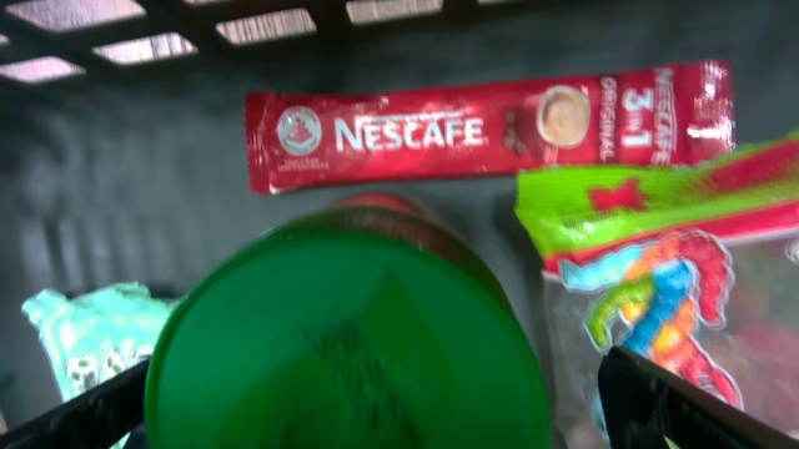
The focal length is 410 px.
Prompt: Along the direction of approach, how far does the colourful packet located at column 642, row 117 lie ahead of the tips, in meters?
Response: About 0.058 meters, forward only.

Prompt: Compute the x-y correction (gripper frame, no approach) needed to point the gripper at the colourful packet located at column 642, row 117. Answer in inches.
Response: You'd move 3.0 inches right and 1.8 inches up.

